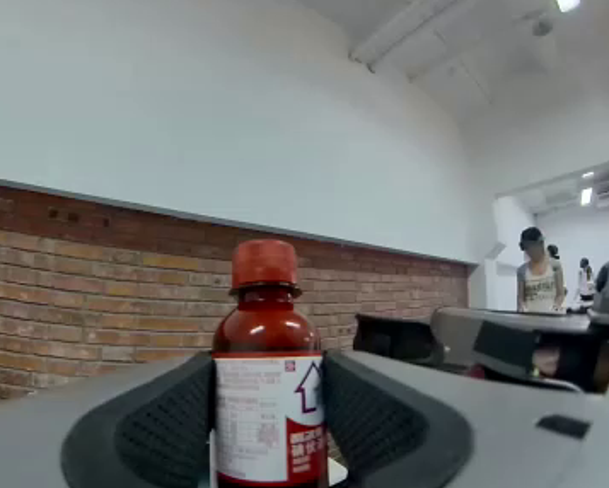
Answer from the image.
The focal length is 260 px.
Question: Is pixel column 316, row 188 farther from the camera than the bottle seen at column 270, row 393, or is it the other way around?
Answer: Pixel column 316, row 188

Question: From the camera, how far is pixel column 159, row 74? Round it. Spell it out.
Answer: Eighty centimetres

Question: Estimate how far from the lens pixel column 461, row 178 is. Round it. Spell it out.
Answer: Two hundred fifty-four centimetres

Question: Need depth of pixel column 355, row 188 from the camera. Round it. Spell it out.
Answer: One hundred forty centimetres

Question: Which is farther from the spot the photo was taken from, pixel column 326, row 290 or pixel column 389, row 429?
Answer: Pixel column 326, row 290

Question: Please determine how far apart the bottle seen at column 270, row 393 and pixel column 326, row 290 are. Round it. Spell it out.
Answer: One hundred twenty-eight centimetres

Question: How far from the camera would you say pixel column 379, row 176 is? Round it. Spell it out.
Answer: One hundred fifty-six centimetres

